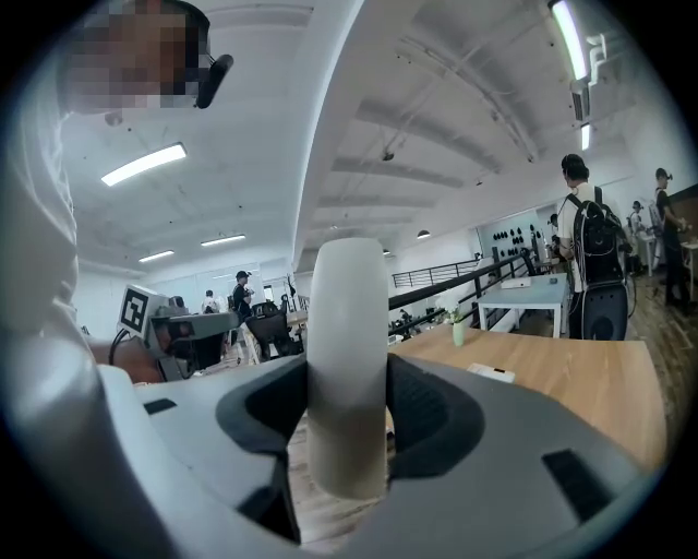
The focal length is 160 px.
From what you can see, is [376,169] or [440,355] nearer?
[440,355]

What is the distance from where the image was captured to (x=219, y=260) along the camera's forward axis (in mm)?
4631

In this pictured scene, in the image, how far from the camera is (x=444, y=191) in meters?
5.384

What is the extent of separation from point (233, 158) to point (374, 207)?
15.382 ft

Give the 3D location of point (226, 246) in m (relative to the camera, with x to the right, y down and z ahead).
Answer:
(-4.088, -1.032, 4.731)

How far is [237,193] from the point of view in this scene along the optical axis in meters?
3.245

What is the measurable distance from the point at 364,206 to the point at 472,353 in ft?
17.653

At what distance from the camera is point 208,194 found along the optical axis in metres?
2.877

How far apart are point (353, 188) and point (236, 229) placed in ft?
13.343

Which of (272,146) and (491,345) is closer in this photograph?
(491,345)

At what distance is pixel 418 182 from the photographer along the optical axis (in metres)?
4.548

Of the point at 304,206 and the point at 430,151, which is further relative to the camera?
the point at 430,151

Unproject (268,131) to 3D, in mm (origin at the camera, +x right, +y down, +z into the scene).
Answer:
(-1278, -2335, 1974)

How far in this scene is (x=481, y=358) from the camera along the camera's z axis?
1.835ft

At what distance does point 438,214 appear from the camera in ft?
20.233

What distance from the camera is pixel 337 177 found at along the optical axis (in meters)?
3.695

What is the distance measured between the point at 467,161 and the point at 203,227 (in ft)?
26.012

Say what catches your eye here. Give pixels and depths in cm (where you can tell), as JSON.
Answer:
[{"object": "handset", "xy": [350, 351]}, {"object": "small vase", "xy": [459, 332], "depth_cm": 72.3}]
